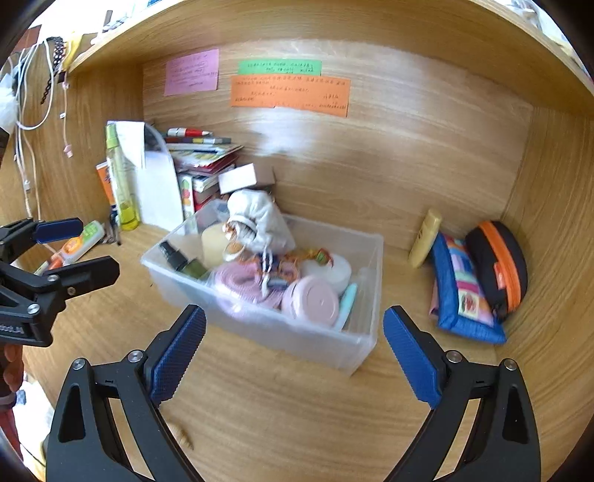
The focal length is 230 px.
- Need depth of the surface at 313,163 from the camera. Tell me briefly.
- Approximately 0.370 m.
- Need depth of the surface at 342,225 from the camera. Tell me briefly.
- Approximately 0.413 m.
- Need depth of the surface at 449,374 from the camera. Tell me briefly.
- Approximately 0.057 m.
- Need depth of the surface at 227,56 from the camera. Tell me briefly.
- Approximately 0.290 m.
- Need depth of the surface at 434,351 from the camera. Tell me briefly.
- Approximately 0.068 m.
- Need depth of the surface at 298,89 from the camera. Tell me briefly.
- Approximately 0.303 m.
